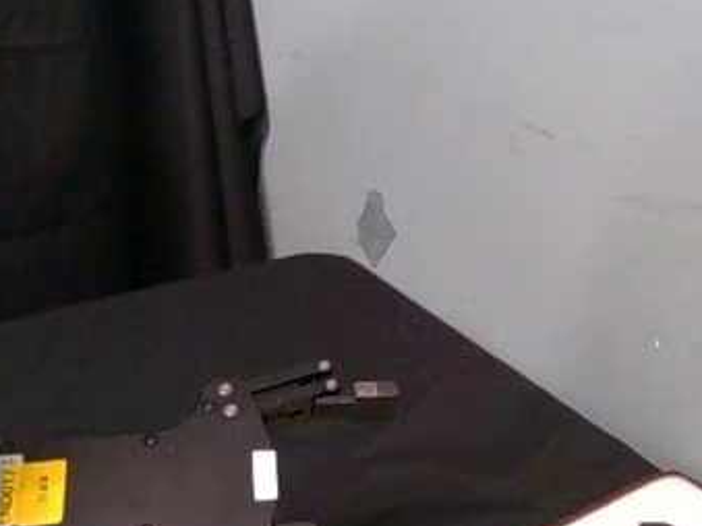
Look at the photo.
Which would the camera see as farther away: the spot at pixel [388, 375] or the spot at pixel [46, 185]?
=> the spot at pixel [46, 185]
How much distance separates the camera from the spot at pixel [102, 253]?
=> 937 mm
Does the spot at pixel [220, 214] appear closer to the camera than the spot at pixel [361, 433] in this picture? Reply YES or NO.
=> NO
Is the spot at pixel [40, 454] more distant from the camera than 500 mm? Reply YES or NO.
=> NO
